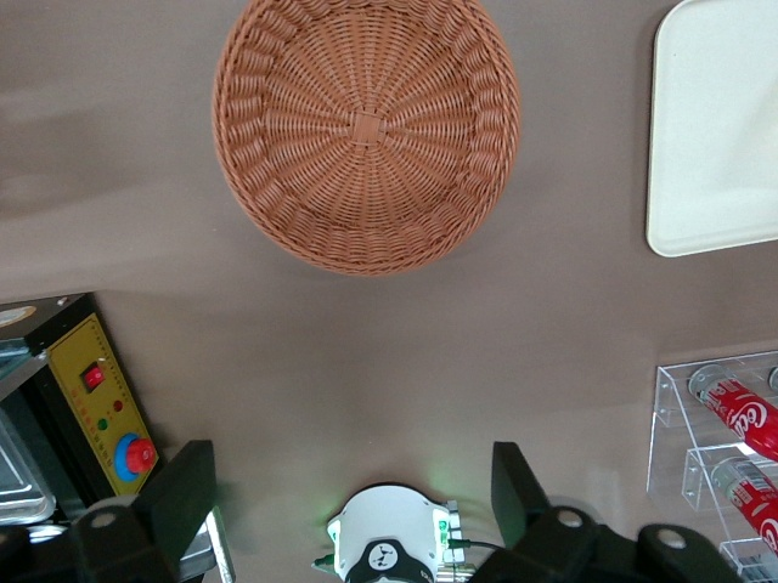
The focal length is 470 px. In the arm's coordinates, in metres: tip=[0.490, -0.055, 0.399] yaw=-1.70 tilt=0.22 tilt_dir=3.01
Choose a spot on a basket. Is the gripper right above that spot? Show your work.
Basket: pixel (366, 114)
Where the gripper would land: (378, 212)
Offset right in the picture ≈ -0.010 m
Offset up in the picture ≈ 0.102 m
Picture right, in the arm's axes = (cos(yaw), sin(yaw)) = (cos(-1.70), sin(-1.70)) = (-0.129, -0.992)
Picture up, in the arm's axes = (-sin(yaw), cos(yaw)) = (0.992, -0.129)
Move = offset right × picture right + offset up × picture up = -0.010 × (-0.129, -0.992) + 0.102 × (0.992, -0.129) = (0.102, -0.003) m
New position = tip + move = (0.490, -0.055) + (0.102, -0.003) = (0.592, -0.058) m
Length of the move = √(0.102² + (-0.003)²) = 0.102 m
Lined up (within 0.02 m)? 0.102 ≥ 0.02, so no
